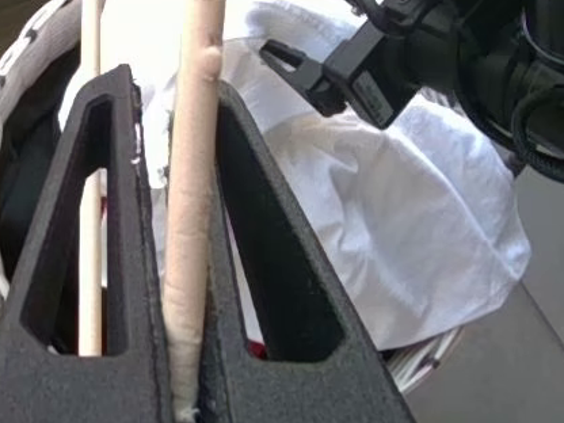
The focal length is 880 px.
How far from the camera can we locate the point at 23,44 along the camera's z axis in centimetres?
58.6

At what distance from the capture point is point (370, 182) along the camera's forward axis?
0.59 meters

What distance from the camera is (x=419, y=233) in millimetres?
609

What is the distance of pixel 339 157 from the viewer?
22.49 inches

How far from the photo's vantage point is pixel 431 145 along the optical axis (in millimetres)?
631

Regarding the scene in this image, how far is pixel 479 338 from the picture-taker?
107.6 centimetres

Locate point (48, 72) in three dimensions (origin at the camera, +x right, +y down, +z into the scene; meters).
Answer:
(-0.168, -0.100, 0.619)

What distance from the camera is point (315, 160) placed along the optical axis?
0.56m

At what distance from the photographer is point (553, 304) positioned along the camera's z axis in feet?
3.69

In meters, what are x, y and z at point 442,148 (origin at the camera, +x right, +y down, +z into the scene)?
(0.103, -0.044, 0.636)

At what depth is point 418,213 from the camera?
0.61 metres

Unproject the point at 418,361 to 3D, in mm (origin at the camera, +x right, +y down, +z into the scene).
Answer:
(84, 97, 630)
